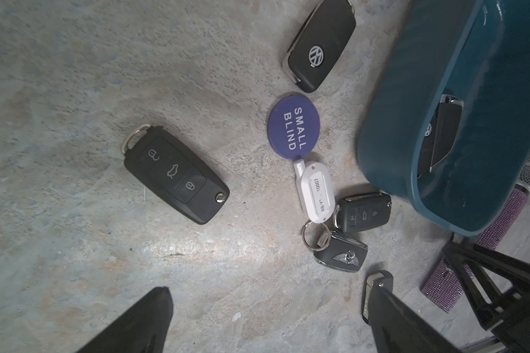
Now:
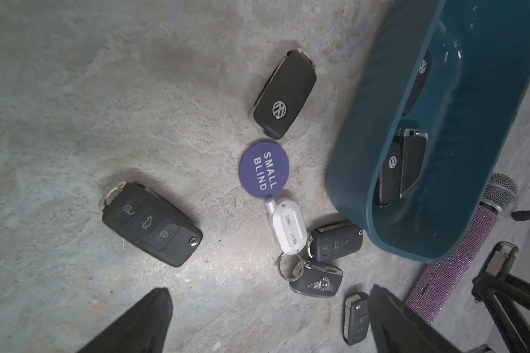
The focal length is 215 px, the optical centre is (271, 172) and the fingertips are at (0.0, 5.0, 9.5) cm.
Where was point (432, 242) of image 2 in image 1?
[465, 216]
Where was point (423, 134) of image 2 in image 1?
[460, 102]
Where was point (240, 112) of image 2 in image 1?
[272, 59]
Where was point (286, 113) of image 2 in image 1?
[323, 61]
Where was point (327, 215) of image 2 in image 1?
[354, 185]
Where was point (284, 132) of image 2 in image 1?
[317, 85]
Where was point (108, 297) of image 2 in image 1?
[126, 254]
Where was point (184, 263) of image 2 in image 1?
[209, 222]
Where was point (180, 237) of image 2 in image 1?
[206, 191]
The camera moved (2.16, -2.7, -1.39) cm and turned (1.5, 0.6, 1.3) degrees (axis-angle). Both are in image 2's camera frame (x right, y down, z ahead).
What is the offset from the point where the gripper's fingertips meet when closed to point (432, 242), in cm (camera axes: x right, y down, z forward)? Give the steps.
Match in image 1: (465, 216)
Lens distortion: small
Without the rotation = (465, 216) rotated by (-1.5, -0.6, -1.3) degrees = (463, 217)
Disparity in x = 463 − 432 = 31 px
Pixels from centre = 463 − 271 = 192 px
Depth = (focal length × move right − pixels from centre × move ahead) / disparity = (215 × 2.16 − 192 × (-1.39)) / 31 = (464.4 − (-266.88)) / 31 = 731.28 / 31 = 23.6 cm
Right of the camera ≈ 17.7 cm
Down from the camera ≈ 7.2 cm
Offset = (right, down, depth) − fingertips = (17.7, 7.2, 23.6) − (0.0, 5.0, 9.5) = (17.7, 2.2, 14.1) cm
Is that point where the fingertips would close? no
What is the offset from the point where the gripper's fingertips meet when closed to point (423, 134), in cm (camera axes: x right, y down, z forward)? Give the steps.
Match in image 1: (460, 102)
Lens distortion: small
Without the rotation = (460, 102) rotated by (-1.5, -0.6, -1.3) degrees = (453, 105)
Disparity in x = 453 − 423 = 30 px
Pixels from centre = 453 − 271 = 182 px
Depth = (focal length × move right − pixels from centre × move ahead) / disparity = (215 × 2.16 − 182 × (-1.39)) / 30 = (464.4 − (-252.98)) / 30 = 717.38 / 30 = 23.9 cm
Right of the camera ≈ 17.0 cm
Down from the camera ≈ -4.0 cm
Offset = (right, down, depth) − fingertips = (17.0, -4.0, 23.9) − (0.0, 5.0, 9.5) = (17.0, -9.0, 14.4) cm
Is that point where the fingertips would close? no
